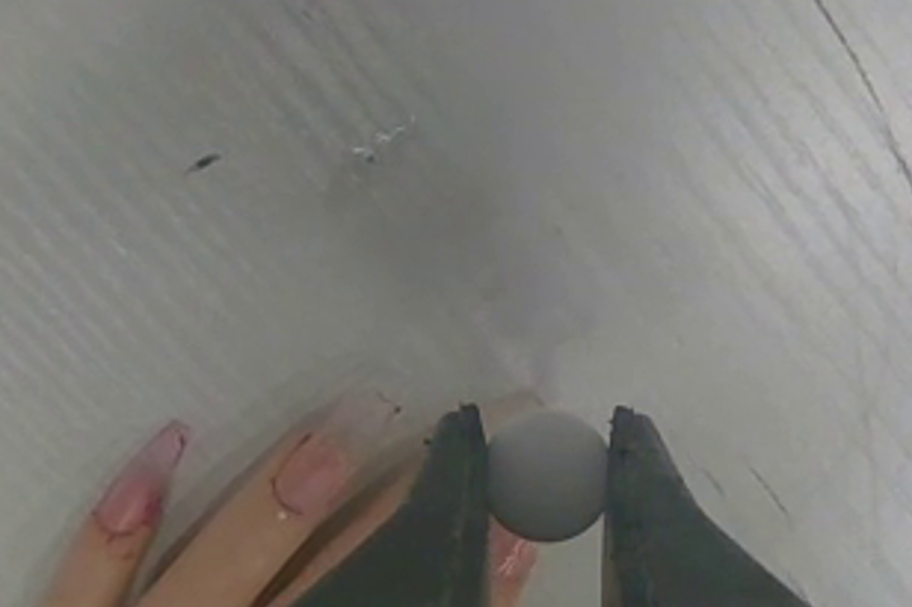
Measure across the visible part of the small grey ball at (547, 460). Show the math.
Actual size ≈ 1.5 cm
Edge pixels: (547, 410), (547, 540)
Size in the image = 540 − 410 = 130 px
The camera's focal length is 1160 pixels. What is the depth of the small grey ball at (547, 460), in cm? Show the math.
Distance = focal length × actual size / size in the image = 1160 × 1.5 / 130 = 13.4 cm
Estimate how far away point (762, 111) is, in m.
0.169
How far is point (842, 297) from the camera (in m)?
0.180
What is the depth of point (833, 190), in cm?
17.3
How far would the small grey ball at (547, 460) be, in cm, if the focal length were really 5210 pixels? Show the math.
Distance = focal length × actual size / size in the image = 5210 × 1.5 / 130 = 60.1 cm
